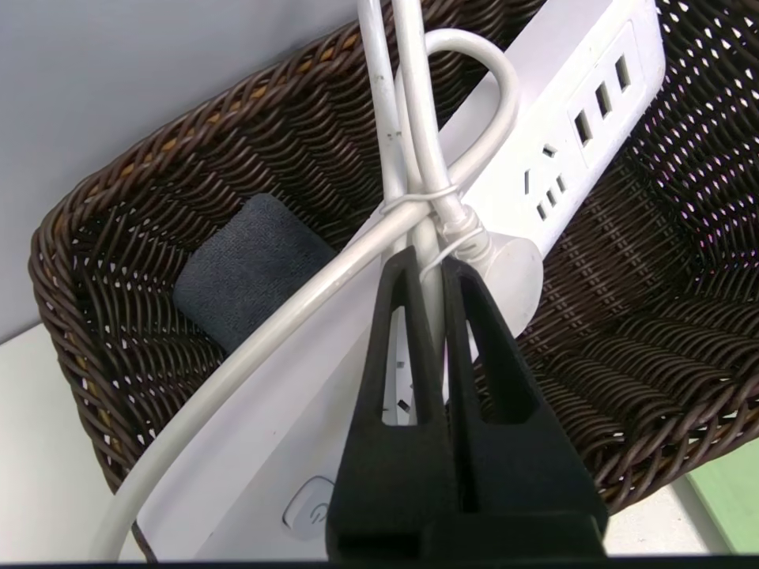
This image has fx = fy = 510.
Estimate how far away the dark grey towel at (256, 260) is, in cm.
22.6
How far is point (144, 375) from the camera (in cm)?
20.8
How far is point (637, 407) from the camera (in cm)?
18.7
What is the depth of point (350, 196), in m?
0.279
